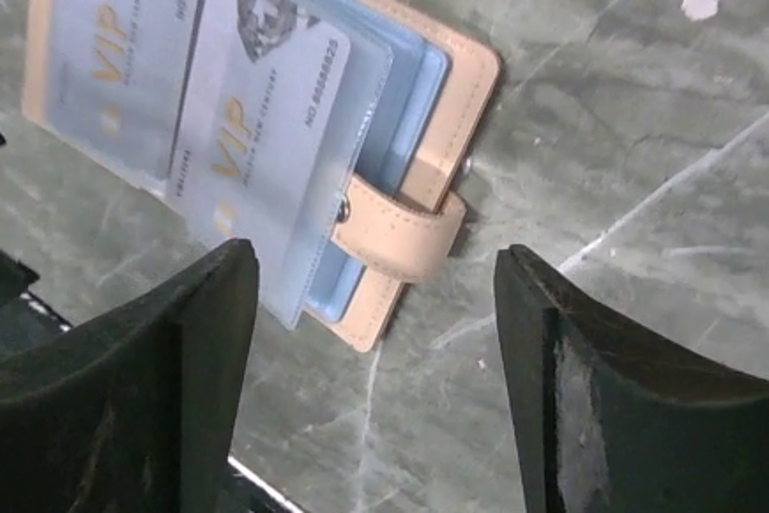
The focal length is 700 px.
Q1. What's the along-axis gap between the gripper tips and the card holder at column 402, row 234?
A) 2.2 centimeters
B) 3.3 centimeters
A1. A)

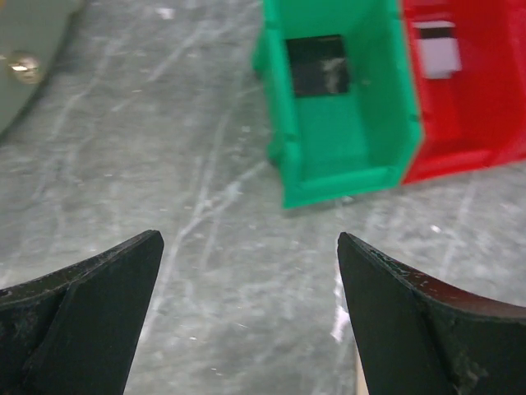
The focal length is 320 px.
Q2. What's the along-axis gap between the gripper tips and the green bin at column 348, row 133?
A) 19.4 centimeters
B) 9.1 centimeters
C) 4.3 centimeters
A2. A)

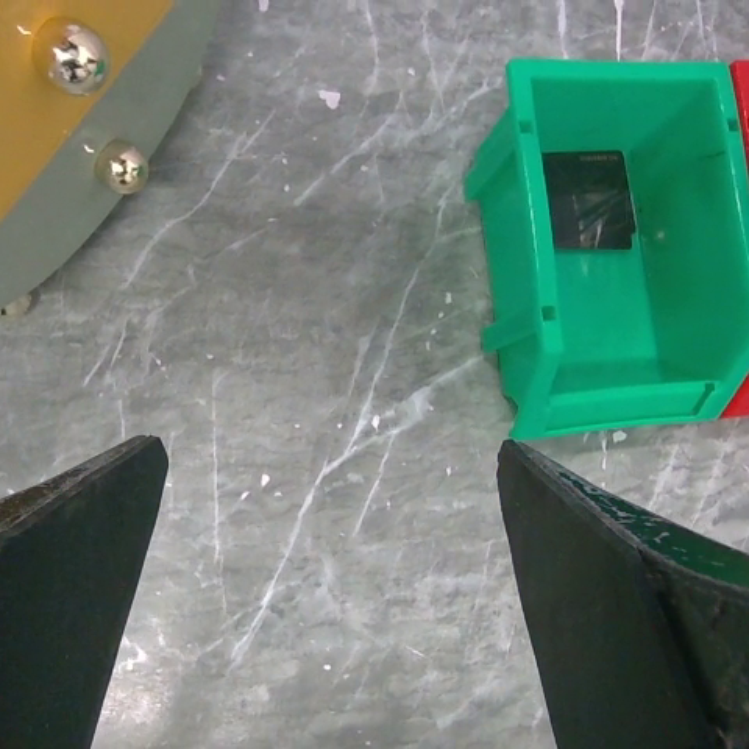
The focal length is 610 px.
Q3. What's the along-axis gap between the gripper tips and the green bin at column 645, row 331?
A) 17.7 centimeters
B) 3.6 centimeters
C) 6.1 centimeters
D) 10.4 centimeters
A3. A)

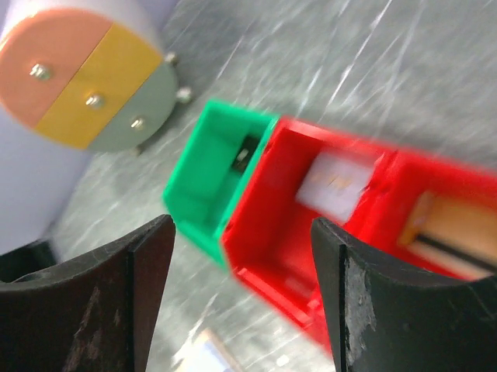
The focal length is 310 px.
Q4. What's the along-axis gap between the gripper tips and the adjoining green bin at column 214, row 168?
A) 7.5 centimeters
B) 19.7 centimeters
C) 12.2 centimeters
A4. B)

